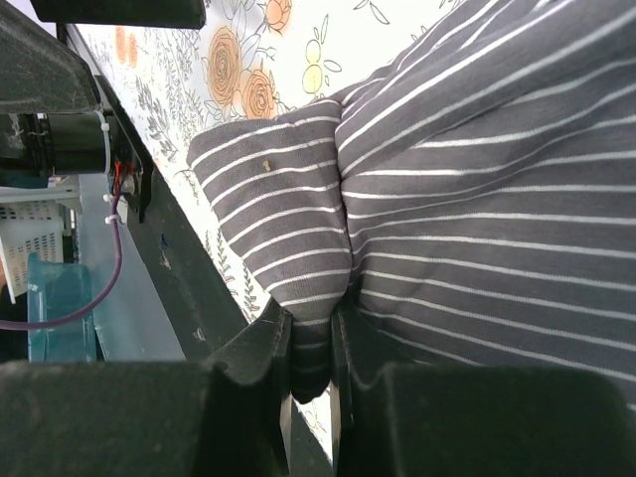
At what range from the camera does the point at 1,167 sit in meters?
0.322

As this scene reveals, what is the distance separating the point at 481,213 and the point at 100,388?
9.5 cm

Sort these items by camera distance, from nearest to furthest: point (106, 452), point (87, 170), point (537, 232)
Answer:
point (106, 452)
point (537, 232)
point (87, 170)

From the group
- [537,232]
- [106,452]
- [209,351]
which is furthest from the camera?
[209,351]

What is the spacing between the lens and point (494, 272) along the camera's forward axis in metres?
0.104

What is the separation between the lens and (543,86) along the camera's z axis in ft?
0.262

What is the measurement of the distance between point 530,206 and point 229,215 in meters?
0.081

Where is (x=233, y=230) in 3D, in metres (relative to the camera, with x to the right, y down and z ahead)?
(-0.026, -0.004, 0.117)

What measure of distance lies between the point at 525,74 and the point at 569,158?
2.2 centimetres

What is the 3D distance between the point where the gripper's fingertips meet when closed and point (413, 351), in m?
0.044

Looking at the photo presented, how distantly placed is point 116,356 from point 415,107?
650 mm

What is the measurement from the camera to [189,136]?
0.259 m

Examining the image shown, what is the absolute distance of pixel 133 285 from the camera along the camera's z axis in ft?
1.470

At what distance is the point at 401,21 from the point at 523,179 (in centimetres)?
6.2

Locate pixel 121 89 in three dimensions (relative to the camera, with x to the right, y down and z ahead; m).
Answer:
(-0.191, -0.148, 0.375)

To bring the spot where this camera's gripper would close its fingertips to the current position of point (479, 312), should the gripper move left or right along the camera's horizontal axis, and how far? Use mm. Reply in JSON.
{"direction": "right", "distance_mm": 46}

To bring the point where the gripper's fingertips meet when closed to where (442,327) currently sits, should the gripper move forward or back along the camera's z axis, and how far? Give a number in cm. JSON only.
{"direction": "back", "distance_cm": 3.4}

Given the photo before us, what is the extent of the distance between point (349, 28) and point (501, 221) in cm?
8.6

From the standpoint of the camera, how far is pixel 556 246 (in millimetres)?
92

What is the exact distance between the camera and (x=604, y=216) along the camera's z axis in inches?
3.31

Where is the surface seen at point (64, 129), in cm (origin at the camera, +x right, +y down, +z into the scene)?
(-23.8, -10.6, 36.1)

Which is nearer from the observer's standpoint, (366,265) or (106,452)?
(106,452)

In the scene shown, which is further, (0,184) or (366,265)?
(0,184)

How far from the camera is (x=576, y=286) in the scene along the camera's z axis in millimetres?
90

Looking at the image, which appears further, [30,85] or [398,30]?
[398,30]

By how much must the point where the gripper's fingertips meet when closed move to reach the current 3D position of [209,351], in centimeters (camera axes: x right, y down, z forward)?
(-7.8, 6.0, 13.5)

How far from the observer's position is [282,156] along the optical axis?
0.114 metres
